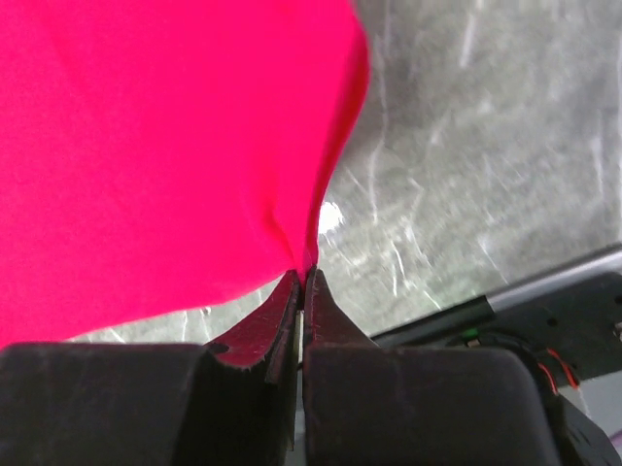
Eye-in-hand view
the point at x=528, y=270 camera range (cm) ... 25
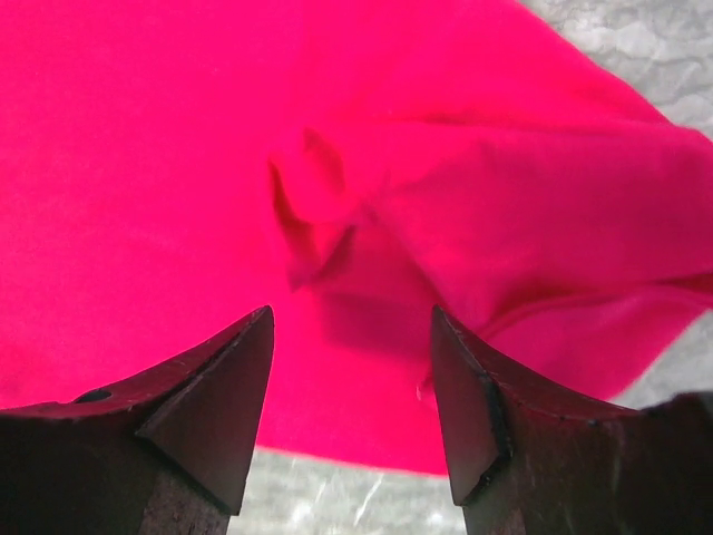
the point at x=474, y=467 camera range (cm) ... 9
